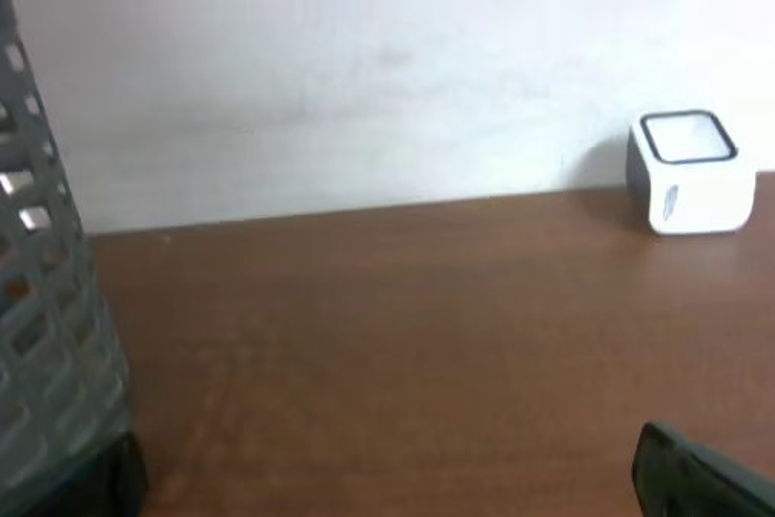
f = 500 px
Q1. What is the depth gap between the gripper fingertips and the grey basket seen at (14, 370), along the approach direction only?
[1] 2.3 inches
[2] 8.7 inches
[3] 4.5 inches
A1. 3

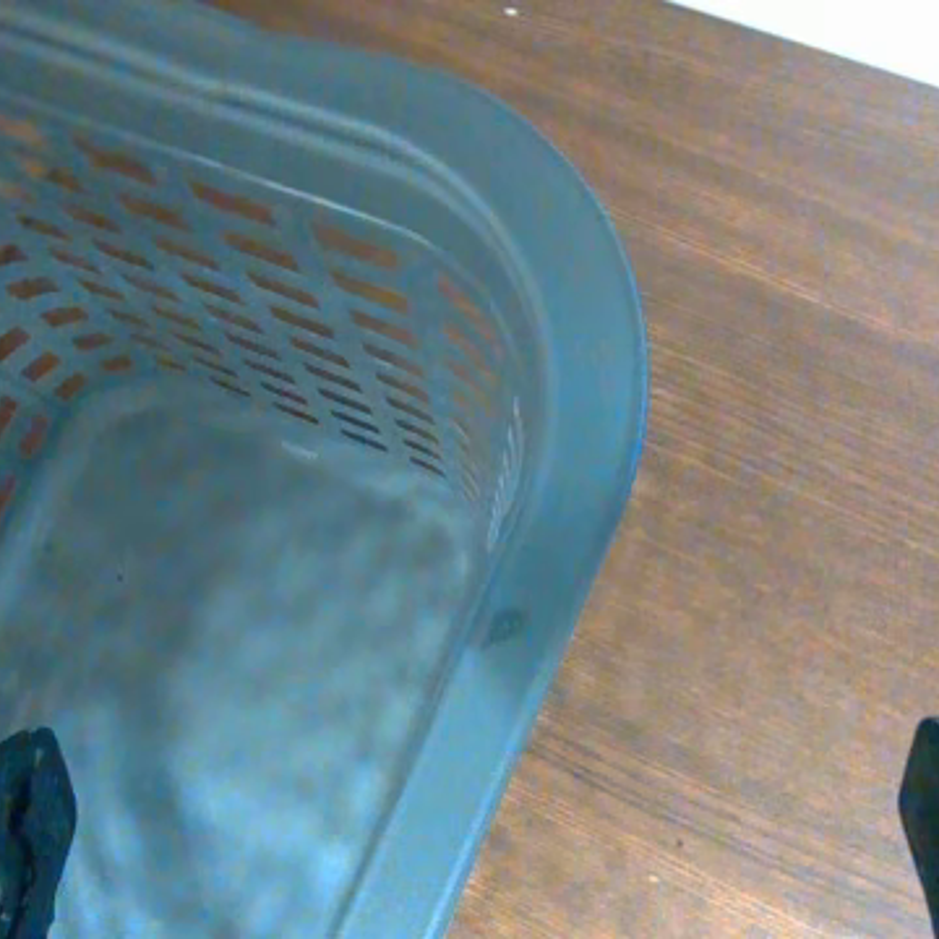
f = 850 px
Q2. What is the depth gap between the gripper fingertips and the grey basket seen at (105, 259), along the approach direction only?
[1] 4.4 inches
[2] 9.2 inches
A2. 2

